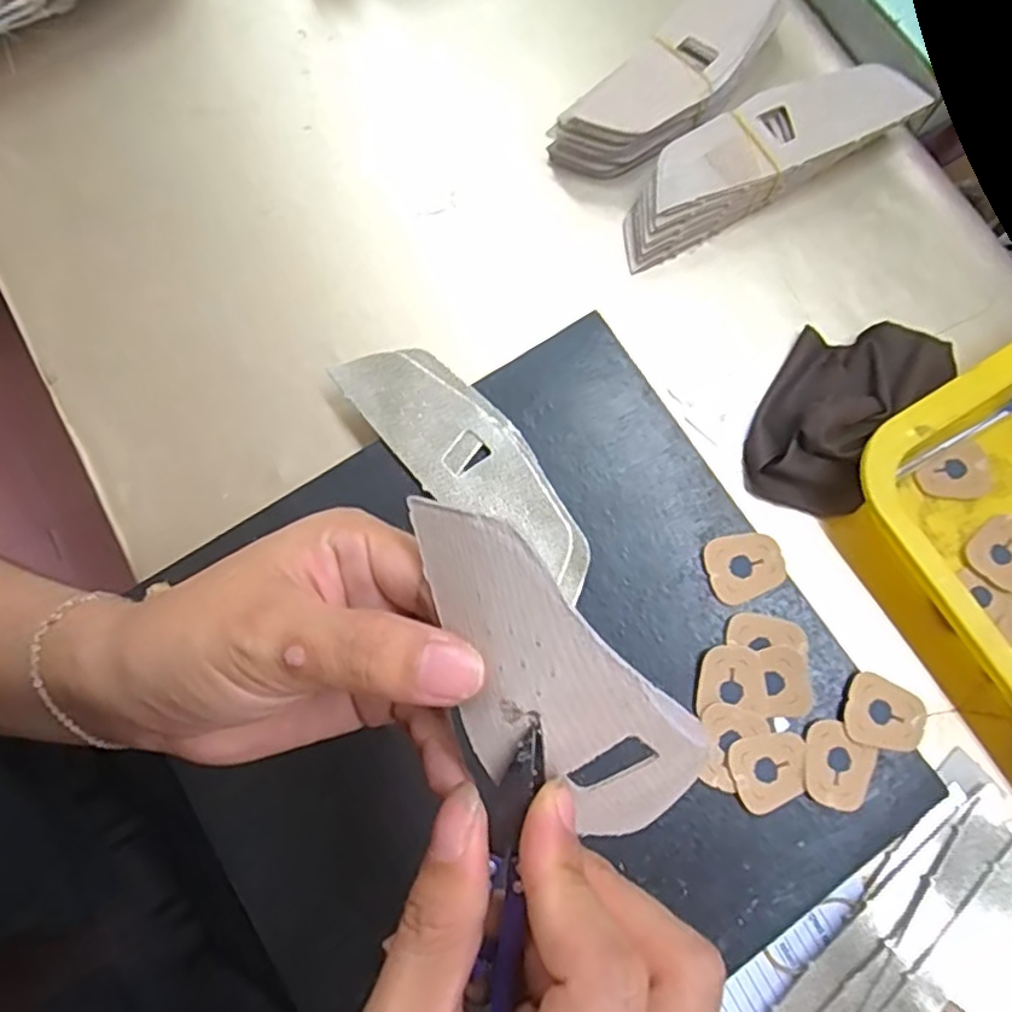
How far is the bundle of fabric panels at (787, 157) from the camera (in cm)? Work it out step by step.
Endpoints: (625, 254), (920, 86)
Actual size ≈ 19.8 cm
Size in the image = √((920 − 625)² + (254 − 86)²) = 339 px
Focal length ≈ 700 px
Depth = focal length × actual size / size in the image = 700 × 19.8 / 339 = 40.9 cm
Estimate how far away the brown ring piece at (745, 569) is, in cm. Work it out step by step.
Endpoints: (707, 578), (781, 553)
Actual size ≈ 3.9 cm
Size in the image = √((781 − 707)² + (578 − 553)²) = 78 px
Depth = focal length × actual size / size in the image = 700 × 3.9 / 78 = 35.0 cm
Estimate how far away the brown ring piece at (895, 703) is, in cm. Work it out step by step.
Endpoints: (844, 703), (925, 724)
Actual size ≈ 4.0 cm
Size in the image = √((925 − 844)² + (724 − 703)²) = 84 px
Depth = focal length × actual size / size in the image = 700 × 4.0 / 84 = 33.3 cm
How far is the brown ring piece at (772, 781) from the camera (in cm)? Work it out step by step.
Endpoints: (764, 734), (764, 815)
Actual size ≈ 3.8 cm
Size in the image = 815 − 734 = 81 px
Depth = focal length × actual size / size in the image = 700 × 3.8 / 81 = 32.8 cm
